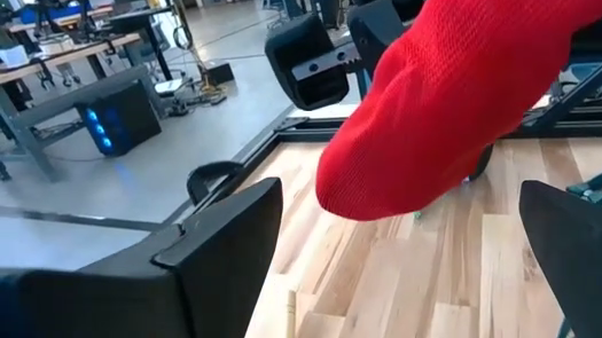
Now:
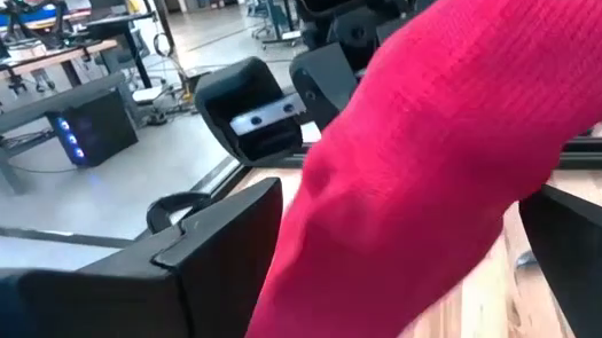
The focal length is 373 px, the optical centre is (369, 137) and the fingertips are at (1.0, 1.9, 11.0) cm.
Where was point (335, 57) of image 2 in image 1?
[386, 8]
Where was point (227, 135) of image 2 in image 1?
[289, 80]
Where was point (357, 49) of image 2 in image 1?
[401, 4]
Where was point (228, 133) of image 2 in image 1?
[290, 78]
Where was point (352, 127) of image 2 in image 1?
[416, 33]
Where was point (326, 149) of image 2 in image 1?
[397, 48]
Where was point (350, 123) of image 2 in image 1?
[414, 31]
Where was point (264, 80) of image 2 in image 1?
[319, 34]
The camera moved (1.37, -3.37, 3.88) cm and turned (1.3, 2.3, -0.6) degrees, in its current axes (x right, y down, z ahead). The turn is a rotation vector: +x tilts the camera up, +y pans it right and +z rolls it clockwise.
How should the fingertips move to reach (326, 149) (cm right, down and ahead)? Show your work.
In image 1: (397, 48)
Lens distortion: small
Corrected for the turn = (397, 48) rotated by (-1.3, -2.3, 0.6) degrees = (383, 57)
Disparity in y = 57 − 149 = -92 px
Pixels from centre = 57 − 137 = -80 px
Depth = (focal length × move down − pixels from centre × move ahead) / disparity = (373 × (-3.37) − (-80) × 3.88) / (-92) = (-1257.01 − (-310.4)) / (-92) = -946.61 / (-92) = 10.3 cm
Right of the camera = (x − centre x) × depth / focal length = (326 − 369) × 10.3 / 373 = -1.2 cm
Down from the camera = (y − centre y) × depth / focal length = (149 − 137) × 10.3 / 373 = 0.3 cm
Offset = (right, down, depth) − fingertips = (-1.2, 0.3, 10.3) − (1.0, 1.9, 11.0) = (-2.2, -1.6, -0.7) cm
Would closing now pinch that exact spot? maybe
